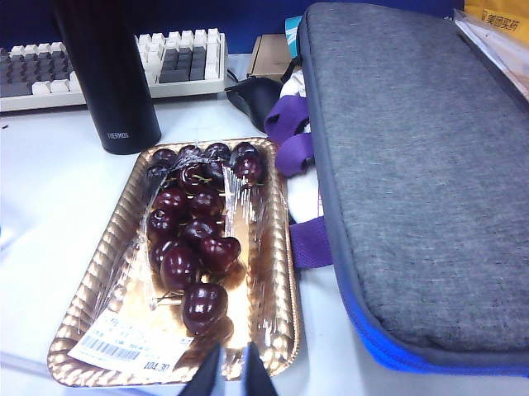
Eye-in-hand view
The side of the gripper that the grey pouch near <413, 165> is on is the right.
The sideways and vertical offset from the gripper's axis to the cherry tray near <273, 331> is 0.9 cm right and 9.9 cm down.
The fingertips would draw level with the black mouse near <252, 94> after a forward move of 38.7 cm.
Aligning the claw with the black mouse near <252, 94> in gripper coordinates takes 1.9 cm left and 4.9 cm down.
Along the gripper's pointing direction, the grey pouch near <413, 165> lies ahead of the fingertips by 16.2 cm.
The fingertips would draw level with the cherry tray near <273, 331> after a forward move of 8.3 cm.
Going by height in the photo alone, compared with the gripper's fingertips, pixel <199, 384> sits lower.
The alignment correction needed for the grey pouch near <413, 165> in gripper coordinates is 10.1 cm right and 3.0 cm down.
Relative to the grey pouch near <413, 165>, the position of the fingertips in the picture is lower.
